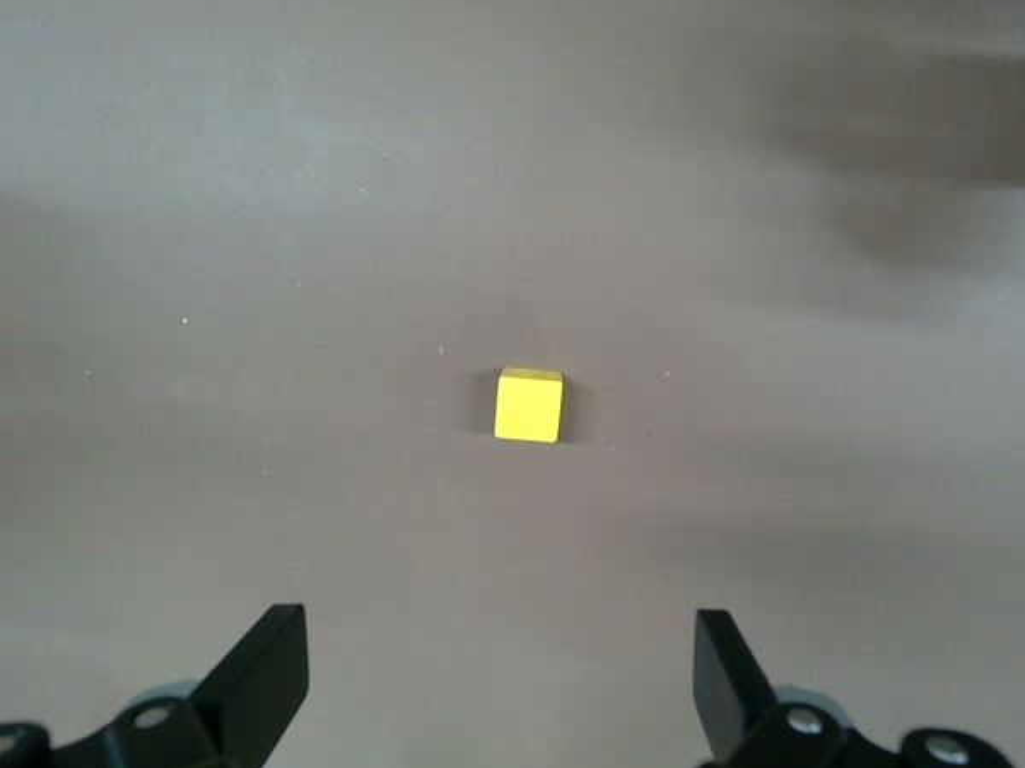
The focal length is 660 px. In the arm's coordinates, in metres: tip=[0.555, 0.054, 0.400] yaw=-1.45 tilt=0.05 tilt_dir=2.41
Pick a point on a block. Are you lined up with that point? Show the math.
Block: pixel (530, 391)
Going straight down, the gripper lands at: (550, 393)
Offset right in the picture ≈ -0.016 m
Offset up in the picture ≈ 0.002 m
Picture right, in the arm's axes = (cos(yaw), sin(yaw)) = (cos(-1.45), sin(-1.45)) = (0.121, -0.993)
Picture up, in the arm's axes = (-sin(yaw), cos(yaw)) = (0.993, 0.121)
Move = offset right × picture right + offset up × picture up = -0.016 × (0.121, -0.993) + 0.002 × (0.993, 0.121) = (0.000, 0.016) m
Target = tip + move = (0.555, 0.054) + (0.000, 0.016) = (0.555, 0.070) m
Length of the move = √(0.000² + 0.016²) = 0.016 m
Lined up (within 0.02 m)? 0.016 < 0.02, so yes
